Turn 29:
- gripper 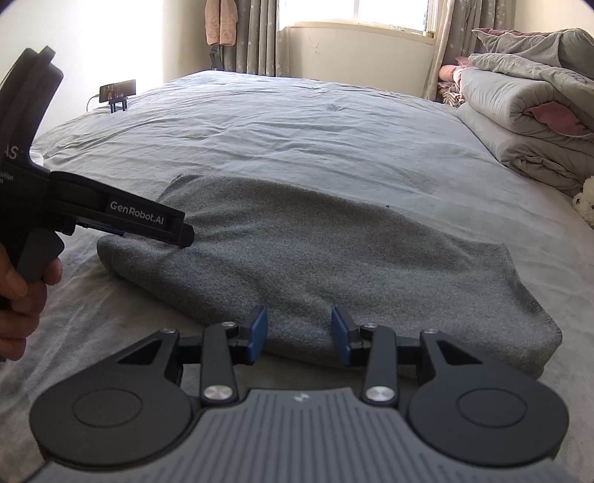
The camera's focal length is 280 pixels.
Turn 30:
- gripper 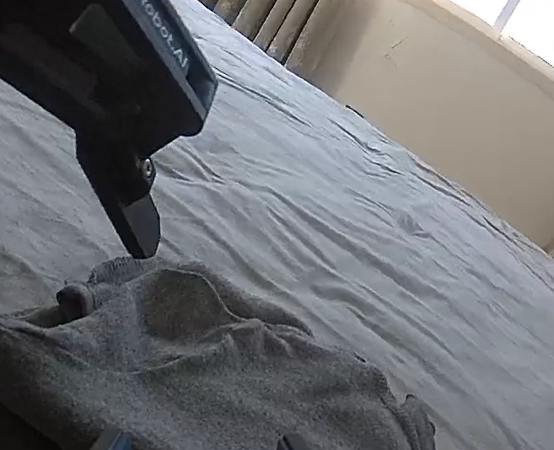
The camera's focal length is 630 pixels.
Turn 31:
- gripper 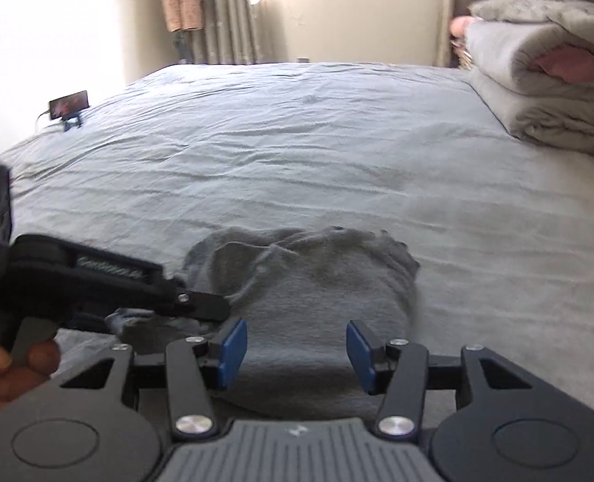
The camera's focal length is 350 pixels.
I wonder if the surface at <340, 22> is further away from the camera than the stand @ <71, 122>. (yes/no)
yes

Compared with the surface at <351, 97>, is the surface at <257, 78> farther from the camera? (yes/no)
yes

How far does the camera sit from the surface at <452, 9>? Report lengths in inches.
about 65.0 in

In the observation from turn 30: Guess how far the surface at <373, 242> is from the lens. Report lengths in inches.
about 25.8 in

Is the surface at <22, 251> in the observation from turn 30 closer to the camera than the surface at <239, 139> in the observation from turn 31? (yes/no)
yes

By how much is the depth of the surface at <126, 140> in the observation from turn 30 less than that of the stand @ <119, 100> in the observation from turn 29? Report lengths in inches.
24.5 in

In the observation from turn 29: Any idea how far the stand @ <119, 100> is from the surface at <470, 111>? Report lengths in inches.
about 49.8 in

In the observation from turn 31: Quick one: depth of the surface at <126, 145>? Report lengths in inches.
about 25.3 in

